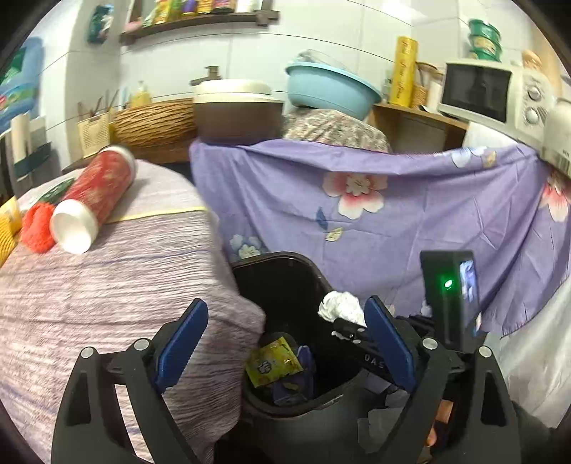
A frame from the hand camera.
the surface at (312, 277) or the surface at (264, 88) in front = surface at (312, 277)
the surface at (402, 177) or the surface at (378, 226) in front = surface at (402, 177)
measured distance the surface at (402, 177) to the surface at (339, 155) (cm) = 15.6
